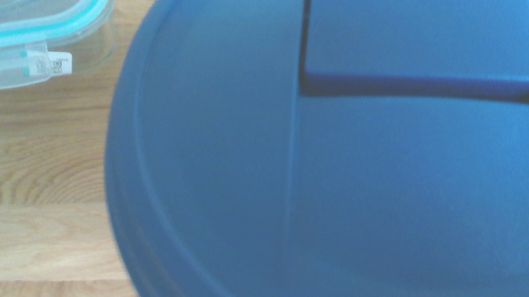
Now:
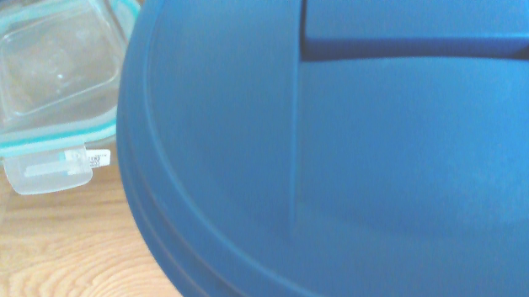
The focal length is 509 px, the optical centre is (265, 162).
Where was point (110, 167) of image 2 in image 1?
[73, 76]
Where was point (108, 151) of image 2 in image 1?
[69, 55]
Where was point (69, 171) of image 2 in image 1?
[29, 67]
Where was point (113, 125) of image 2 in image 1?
[76, 22]
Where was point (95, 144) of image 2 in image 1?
[57, 44]
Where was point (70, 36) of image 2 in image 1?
out of view
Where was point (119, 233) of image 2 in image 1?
[80, 137]
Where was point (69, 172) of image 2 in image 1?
[29, 69]
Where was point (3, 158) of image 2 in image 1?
out of view
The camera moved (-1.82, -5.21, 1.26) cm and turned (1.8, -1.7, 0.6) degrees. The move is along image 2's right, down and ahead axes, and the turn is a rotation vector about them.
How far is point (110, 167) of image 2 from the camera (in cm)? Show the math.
In image 1: (73, 76)
Lens distortion: small
Without the rotation = (73, 76) rotated by (-1.8, 1.7, -0.6) degrees = (90, 95)
Shift in y = 95 - 167 = -72 px
Pixels from centre = 95 - 162 = -67 px
Depth = (focal length * move down - pixels from centre * move ahead) / shift = (509 * (-5.21) - (-67) * 1.26) / (-72) = (-2651.89 - (-84.42)) / (-72) = -2567.47 / (-72) = 35.7 cm
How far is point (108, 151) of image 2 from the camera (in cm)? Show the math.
In image 1: (69, 55)
Lens distortion: small
Without the rotation = (69, 55) rotated by (-1.8, 1.7, -0.6) degrees = (86, 75)
Shift in y = 75 - 151 = -76 px
Pixels from centre = 75 - 162 = -87 px
Depth = (focal length * move down - pixels from centre * move ahead) / shift = (509 * (-5.21) - (-87) * 1.26) / (-76) = (-2651.89 - (-109.62)) / (-76) = -2542.27 / (-76) = 33.5 cm
